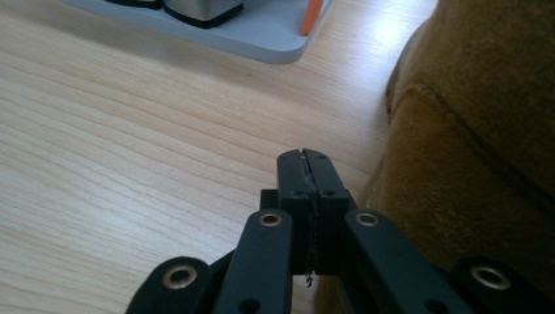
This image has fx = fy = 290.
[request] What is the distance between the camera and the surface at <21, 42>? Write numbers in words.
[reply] two hundred seventeen millimetres
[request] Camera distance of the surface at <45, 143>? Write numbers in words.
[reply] one hundred sixty-five millimetres
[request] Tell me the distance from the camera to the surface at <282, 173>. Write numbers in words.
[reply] ninety-three millimetres
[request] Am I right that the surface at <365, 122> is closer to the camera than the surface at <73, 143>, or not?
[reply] no
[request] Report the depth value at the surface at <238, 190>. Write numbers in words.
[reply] one hundred fifty-seven millimetres
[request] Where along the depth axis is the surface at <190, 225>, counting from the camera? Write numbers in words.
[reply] one hundred forty-three millimetres
